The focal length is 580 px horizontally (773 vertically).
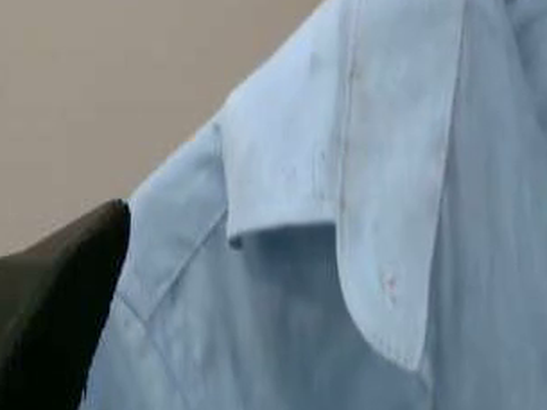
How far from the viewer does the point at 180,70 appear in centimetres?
64.2

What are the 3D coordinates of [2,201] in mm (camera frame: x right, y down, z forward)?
(-236, -2, 523)

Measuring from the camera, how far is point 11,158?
0.533 meters

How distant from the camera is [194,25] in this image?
0.660m

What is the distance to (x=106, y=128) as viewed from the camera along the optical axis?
23.08 inches

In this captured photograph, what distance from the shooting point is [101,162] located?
0.579 m

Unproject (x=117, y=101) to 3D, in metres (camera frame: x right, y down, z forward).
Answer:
(-0.155, -0.078, 0.596)

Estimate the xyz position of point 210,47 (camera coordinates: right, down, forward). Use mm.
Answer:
(-70, -133, 666)

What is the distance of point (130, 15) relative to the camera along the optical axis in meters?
0.618

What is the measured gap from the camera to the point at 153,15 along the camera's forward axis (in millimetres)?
633

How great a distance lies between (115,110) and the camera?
1.949ft

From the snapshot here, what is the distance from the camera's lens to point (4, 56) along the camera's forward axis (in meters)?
0.542
